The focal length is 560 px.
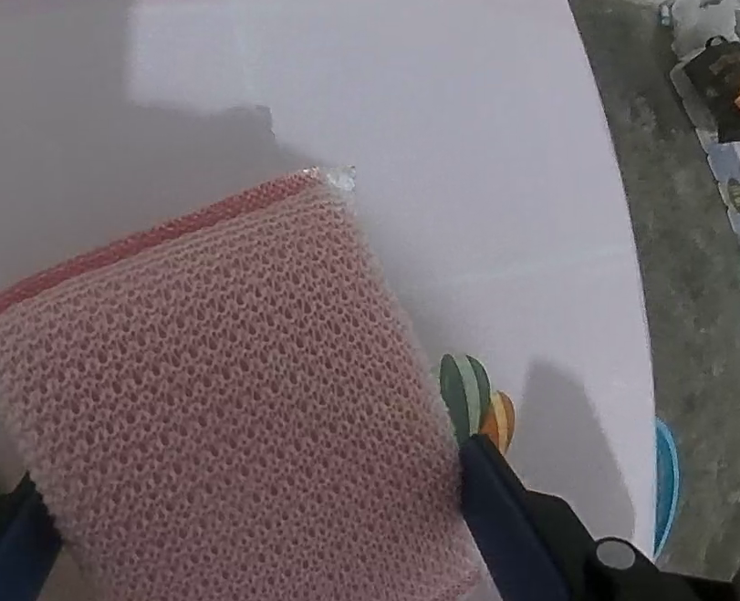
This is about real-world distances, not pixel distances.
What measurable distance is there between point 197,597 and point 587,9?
126.2 centimetres

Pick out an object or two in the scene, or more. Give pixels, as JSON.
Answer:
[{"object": "pink mesh sponge", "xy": [224, 450]}]

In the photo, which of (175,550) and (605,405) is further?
(605,405)

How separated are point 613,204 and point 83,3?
0.696ft

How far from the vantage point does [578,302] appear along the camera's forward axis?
0.204m

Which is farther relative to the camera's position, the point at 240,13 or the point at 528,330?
the point at 528,330

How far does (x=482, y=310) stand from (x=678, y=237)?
1.101 meters

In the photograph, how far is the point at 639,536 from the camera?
8.61 inches

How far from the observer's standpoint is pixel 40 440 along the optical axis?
3.05 inches

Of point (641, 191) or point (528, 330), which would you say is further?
point (641, 191)

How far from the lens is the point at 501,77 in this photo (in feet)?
0.652

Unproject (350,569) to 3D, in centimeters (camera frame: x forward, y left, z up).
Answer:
(9.8, 0.2, -5.1)

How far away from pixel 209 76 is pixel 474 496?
0.418 feet

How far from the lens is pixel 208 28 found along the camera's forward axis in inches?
5.74

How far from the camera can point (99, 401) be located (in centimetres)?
8.2

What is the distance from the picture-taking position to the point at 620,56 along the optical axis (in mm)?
1054

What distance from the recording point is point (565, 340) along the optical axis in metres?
0.199

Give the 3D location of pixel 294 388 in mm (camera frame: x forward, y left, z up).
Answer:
(97, 13, -15)
